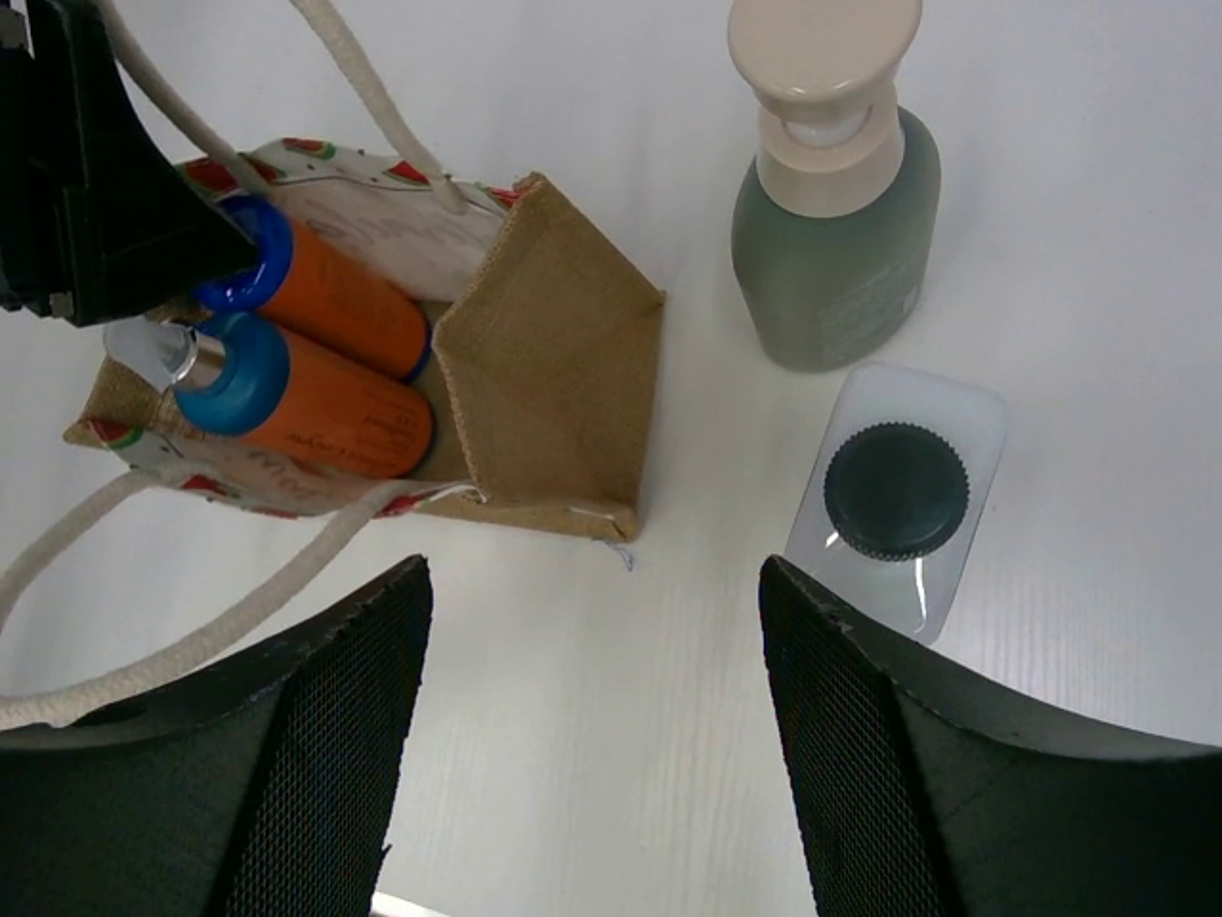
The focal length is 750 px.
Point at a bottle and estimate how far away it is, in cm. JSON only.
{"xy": [837, 199], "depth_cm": 24.1}
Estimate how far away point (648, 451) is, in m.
0.40
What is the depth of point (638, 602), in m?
0.39
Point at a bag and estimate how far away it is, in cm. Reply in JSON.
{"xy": [541, 377], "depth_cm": 32.1}
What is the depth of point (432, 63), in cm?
48.7
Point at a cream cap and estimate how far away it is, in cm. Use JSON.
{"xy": [816, 58], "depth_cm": 18.8}
